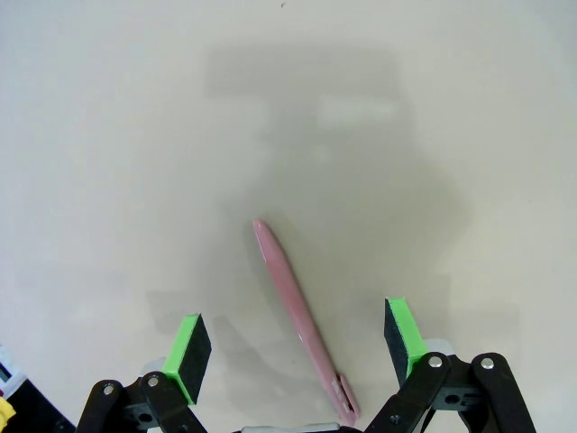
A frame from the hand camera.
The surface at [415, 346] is 5 centimetres above the tabletop.
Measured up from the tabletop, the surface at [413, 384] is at 7 centimetres.
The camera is 14 centimetres above the tabletop.
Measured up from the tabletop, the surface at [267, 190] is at 0 centimetres.
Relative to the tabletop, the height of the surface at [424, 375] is 6 centimetres.
